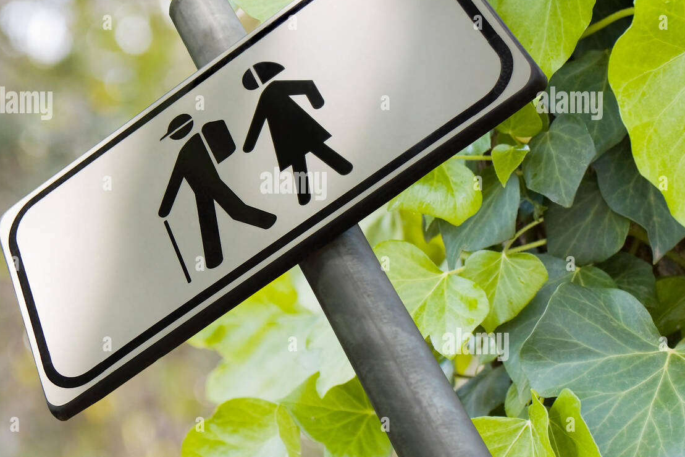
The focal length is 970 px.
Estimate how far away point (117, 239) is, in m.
0.50
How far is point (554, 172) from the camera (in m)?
0.60
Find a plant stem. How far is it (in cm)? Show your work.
Position in the image: (607, 21)
Edge pixels: (580, 36), (633, 8)
Apparent size = √((633 − 580)² + (36 − 8)²) = 60 px
Real size ≈ 3.7 cm
Distance = focal length × real size ÷ apparent size = 970 × 3.7 ÷ 60 = 59.8 cm
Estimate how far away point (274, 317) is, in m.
0.87
